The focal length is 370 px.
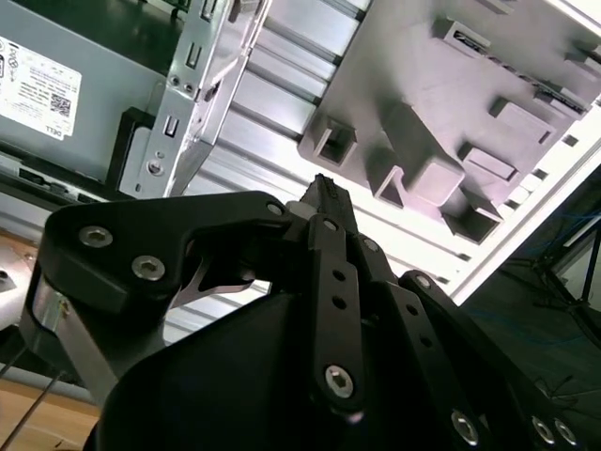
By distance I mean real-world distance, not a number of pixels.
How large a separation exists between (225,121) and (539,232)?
137.0 centimetres

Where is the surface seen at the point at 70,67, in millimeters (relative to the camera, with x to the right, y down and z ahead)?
(-118, -80, 189)

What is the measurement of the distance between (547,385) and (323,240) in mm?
2237

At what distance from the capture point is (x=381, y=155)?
1.196 feet

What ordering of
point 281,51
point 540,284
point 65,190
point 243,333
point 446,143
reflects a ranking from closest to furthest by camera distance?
point 243,333
point 65,190
point 281,51
point 446,143
point 540,284

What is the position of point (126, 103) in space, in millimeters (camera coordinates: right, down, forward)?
(-93, -64, 198)

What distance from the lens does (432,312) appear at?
111 mm

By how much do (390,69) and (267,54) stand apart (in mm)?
109

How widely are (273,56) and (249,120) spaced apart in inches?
2.48

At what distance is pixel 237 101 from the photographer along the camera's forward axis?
0.35m

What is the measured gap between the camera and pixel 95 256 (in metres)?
0.07

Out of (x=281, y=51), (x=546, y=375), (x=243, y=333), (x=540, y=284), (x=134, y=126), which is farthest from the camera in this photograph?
(x=546, y=375)

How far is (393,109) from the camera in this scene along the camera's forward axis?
34.2 cm

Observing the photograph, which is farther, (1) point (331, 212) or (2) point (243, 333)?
(1) point (331, 212)

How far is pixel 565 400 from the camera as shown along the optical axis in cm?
187.8

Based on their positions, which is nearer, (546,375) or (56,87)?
(56,87)

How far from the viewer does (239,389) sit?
0.210ft

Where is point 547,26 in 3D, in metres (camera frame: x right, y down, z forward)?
(0.204, -0.161, 0.302)

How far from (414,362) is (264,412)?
3.4cm

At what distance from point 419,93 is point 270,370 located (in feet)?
1.05

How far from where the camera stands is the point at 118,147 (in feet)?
0.65

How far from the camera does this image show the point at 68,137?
0.687 feet

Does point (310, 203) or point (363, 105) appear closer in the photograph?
point (310, 203)
